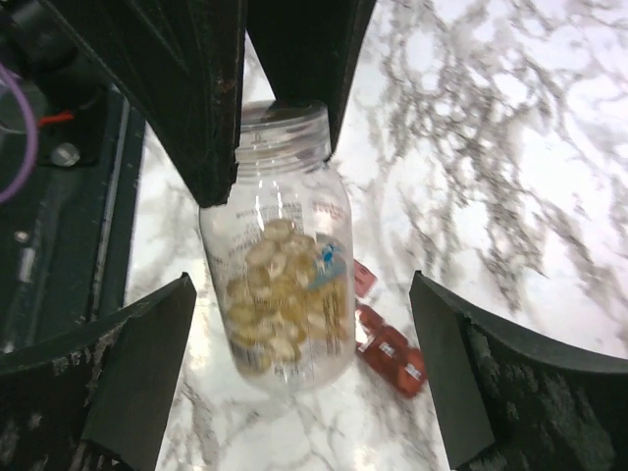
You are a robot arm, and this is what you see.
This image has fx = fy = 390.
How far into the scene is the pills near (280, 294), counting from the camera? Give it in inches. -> around 4.5 inches
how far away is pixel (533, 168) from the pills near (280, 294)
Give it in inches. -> around 16.8 inches
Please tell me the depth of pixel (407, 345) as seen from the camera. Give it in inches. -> around 13.3 inches
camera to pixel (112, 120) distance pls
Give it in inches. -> around 17.9 inches
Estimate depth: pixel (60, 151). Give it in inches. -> around 16.9 inches
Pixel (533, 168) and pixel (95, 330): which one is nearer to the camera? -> pixel (95, 330)
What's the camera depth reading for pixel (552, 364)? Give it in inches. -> around 2.6 inches
